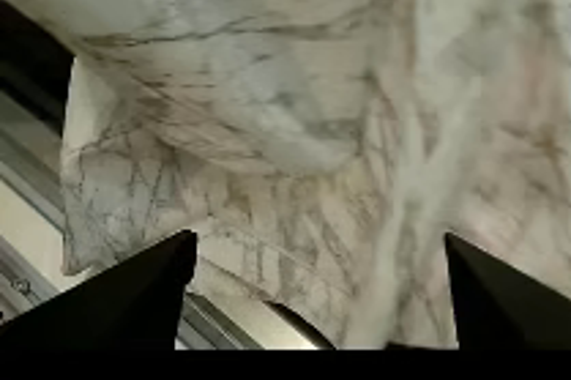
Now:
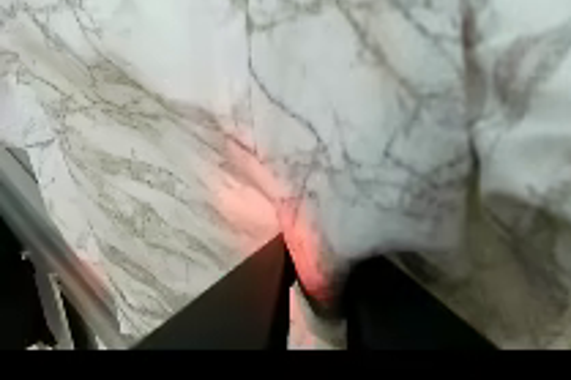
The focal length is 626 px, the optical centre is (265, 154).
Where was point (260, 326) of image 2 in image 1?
on the gripper
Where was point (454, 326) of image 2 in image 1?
on the gripper
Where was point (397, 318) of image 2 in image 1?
on the gripper
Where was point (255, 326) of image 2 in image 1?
on the gripper
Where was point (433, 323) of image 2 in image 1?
on the gripper
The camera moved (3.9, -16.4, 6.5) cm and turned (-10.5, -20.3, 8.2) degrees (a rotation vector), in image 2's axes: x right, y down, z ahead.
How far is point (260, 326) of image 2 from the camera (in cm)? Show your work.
Match in image 1: it moves with the camera, so can't triangulate
Depth by eye ≈ 11.3 cm
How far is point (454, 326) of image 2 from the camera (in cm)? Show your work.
Match in image 1: it moves with the camera, so can't triangulate
Depth by eye ≈ 11.0 cm
